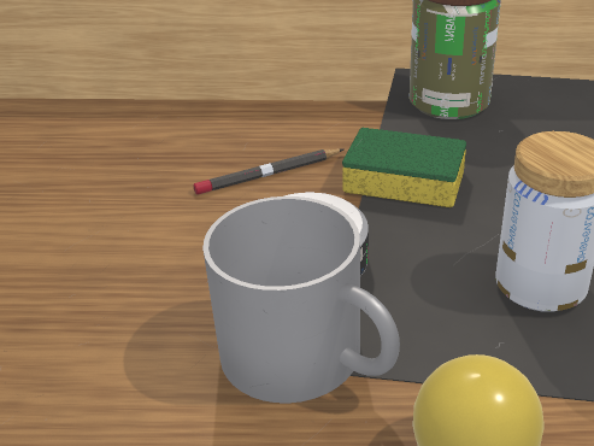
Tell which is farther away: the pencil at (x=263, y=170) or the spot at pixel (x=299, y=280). The pencil at (x=263, y=170), by depth.
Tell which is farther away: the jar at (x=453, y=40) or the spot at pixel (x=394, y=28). The spot at pixel (x=394, y=28), by depth.
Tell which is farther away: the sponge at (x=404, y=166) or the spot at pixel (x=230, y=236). The sponge at (x=404, y=166), by depth.
